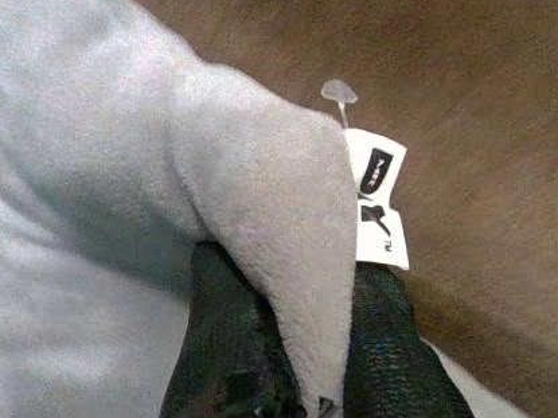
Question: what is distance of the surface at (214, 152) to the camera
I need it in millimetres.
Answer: 79 mm

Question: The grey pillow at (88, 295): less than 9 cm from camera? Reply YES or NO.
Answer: NO

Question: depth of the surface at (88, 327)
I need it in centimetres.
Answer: 13.1 cm

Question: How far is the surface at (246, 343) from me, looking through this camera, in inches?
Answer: 2.4 in

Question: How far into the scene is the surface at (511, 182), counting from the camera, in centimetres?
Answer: 18.8 cm

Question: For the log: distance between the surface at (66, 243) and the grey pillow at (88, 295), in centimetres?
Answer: 1.4 cm

